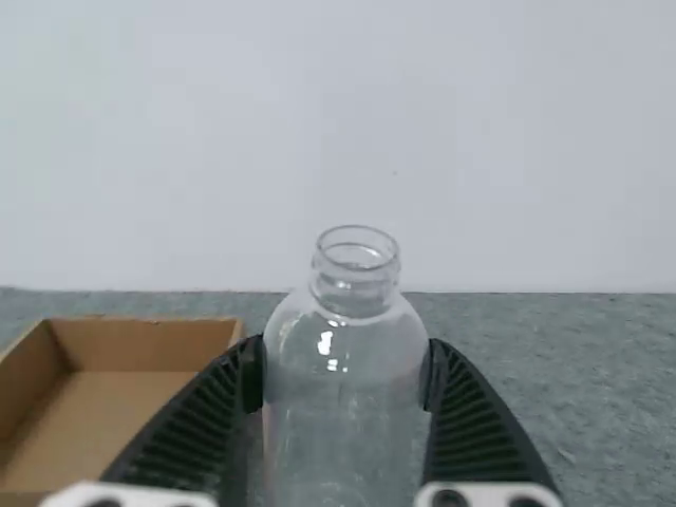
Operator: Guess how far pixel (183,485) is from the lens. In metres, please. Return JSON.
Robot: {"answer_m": 0.079}
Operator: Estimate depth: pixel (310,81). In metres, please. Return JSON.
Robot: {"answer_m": 0.446}
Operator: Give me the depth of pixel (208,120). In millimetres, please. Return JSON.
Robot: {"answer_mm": 456}
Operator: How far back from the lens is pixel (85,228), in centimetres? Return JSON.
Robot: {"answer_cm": 49.2}
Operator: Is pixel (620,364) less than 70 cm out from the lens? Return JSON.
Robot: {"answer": true}
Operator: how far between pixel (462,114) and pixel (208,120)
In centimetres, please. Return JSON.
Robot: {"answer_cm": 24.4}
